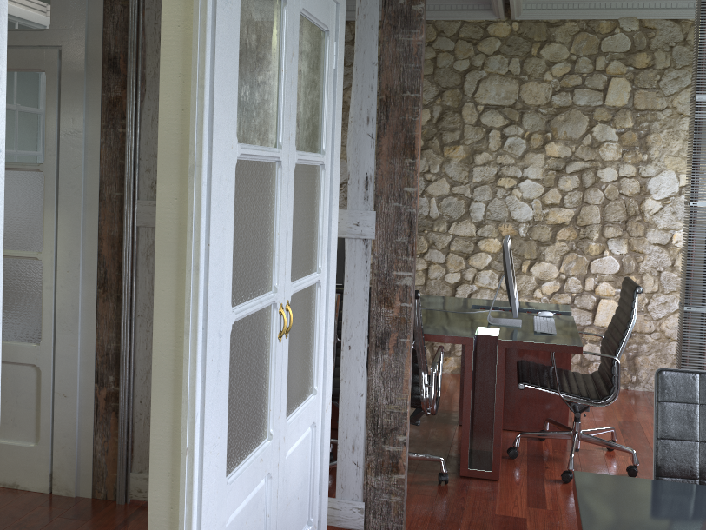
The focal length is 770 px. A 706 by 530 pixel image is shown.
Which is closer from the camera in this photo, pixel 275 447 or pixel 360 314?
pixel 275 447

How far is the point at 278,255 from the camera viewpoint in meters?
2.35

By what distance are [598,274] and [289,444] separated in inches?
153

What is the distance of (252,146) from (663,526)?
4.85 feet

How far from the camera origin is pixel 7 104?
3577 mm

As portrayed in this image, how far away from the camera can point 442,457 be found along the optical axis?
4349mm

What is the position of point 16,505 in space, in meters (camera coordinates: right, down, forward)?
(-1.52, 1.08, 3.59)

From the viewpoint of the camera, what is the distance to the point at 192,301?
1803 mm

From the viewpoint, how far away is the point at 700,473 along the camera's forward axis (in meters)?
2.61

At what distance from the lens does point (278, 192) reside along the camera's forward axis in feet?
7.61

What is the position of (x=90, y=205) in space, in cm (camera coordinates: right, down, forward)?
(-120, -27, 353)

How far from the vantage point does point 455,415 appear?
16.7 feet

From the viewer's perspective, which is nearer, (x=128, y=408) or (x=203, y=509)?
(x=203, y=509)

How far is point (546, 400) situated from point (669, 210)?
1926 millimetres

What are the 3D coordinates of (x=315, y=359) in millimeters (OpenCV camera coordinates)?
(-138, 346, 2880)

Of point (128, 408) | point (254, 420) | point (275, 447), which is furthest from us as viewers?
point (128, 408)

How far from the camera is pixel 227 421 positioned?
81.4 inches

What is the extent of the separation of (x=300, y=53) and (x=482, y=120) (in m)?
3.67

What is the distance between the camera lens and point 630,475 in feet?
13.6

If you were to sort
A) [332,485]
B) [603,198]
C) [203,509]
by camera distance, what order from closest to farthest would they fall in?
[203,509], [332,485], [603,198]

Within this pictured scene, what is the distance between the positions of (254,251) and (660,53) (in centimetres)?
450

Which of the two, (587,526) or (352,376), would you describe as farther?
(352,376)

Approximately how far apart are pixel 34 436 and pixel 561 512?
251cm
